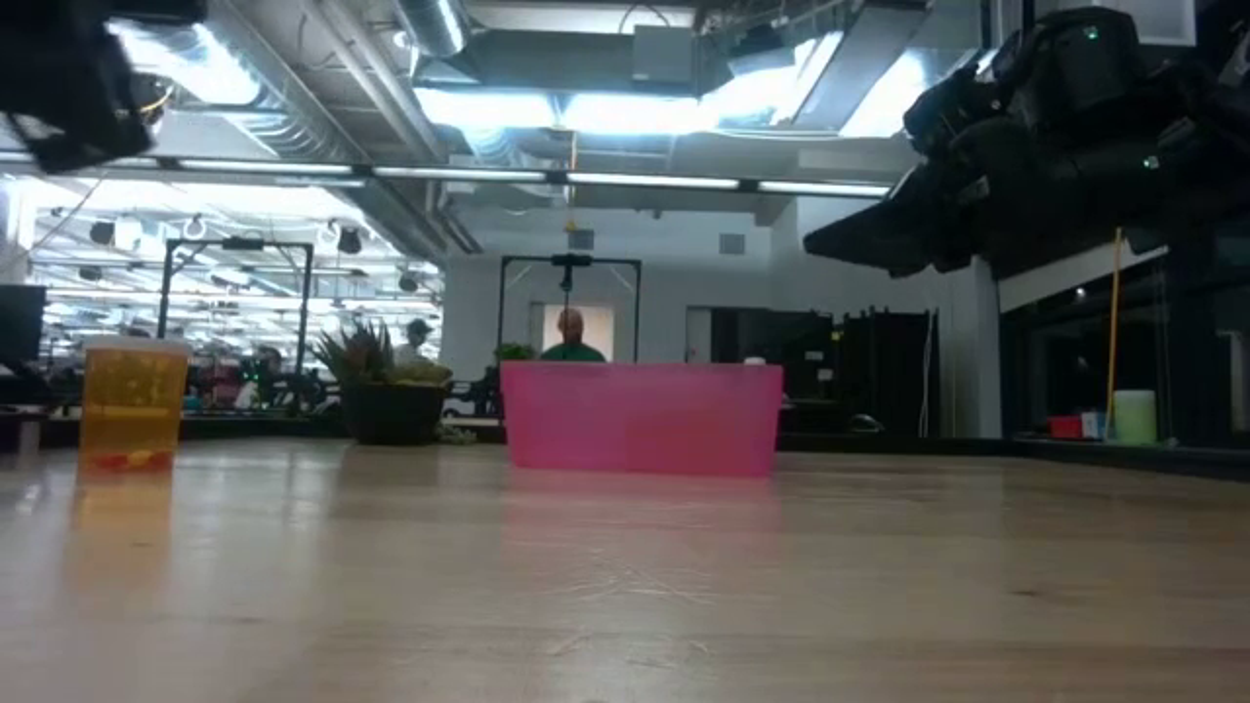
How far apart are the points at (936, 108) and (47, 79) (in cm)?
44.3
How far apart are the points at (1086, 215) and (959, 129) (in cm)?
9.1
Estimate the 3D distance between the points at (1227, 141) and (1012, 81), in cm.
12.4
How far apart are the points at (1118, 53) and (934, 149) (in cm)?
10.8
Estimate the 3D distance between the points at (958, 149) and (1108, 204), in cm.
11.7
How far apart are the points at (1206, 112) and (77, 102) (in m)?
0.562
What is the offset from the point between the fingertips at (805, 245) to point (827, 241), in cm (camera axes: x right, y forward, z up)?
1.1, -1.0, 0.1
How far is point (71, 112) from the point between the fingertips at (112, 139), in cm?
1.6
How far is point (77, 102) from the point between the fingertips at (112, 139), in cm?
1.7
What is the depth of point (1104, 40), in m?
0.379
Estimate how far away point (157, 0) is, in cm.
32.5
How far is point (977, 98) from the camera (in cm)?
36.5
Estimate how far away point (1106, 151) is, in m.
0.374
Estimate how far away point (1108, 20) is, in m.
0.382
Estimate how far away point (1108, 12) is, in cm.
38.3
